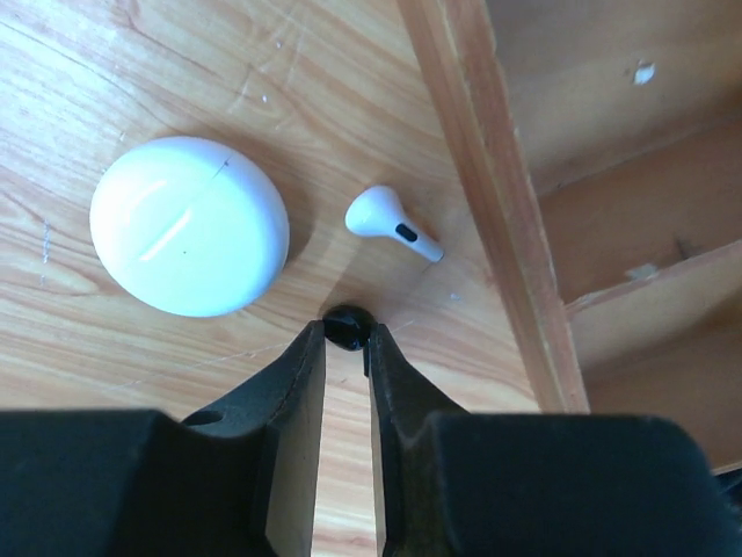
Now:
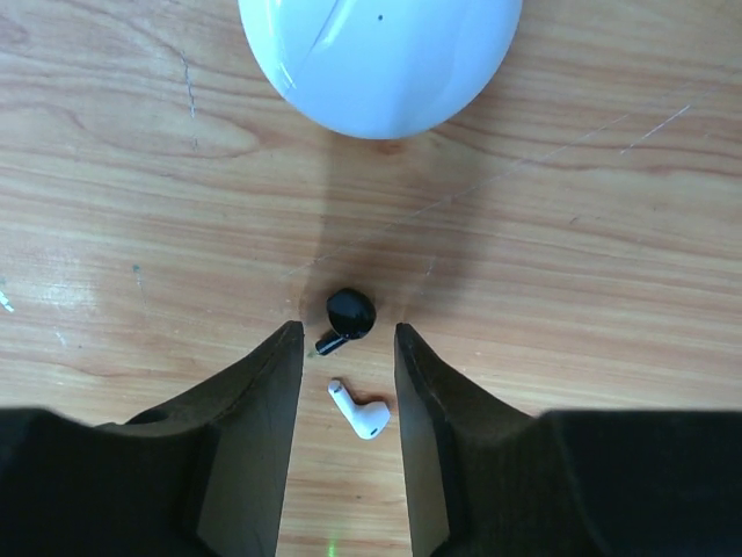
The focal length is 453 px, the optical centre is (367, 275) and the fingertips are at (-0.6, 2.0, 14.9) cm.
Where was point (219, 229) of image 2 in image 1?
[50, 346]
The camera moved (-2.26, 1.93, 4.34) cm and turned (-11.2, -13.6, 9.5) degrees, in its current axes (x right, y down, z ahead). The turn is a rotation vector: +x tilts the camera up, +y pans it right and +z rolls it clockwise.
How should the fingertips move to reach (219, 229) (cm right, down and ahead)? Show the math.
In image 1: (50, 346)
Lens distortion: small
Corrected for the turn = (50, 346) rotated by (11.2, 13.6, -9.5) degrees = (200, 290)
Disparity in y = 290 − 229 = 61 px
Pixels from centre = 290 − 275 = 15 px
Depth = (focal length × move down − pixels from centre × move ahead) / disparity = (453 × 1.93 − 15 × 4.34) / 61 = (874.29 − 65.1) / 61 = 809.19 / 61 = 13.3 cm
Right of the camera = (x − centre x) × depth / focal length = (219 − 367) × 13.3 / 453 = -4.3 cm
Down from the camera = (y − centre y) × depth / focal length = (229 − 275) × 13.3 / 453 = -1.4 cm
Offset = (right, down, depth) − fingertips = (-4.3, -1.4, 13.3) − (-0.6, 2.0, 14.9) = (-3.7, -3.4, -1.6) cm
Between the fingers? no
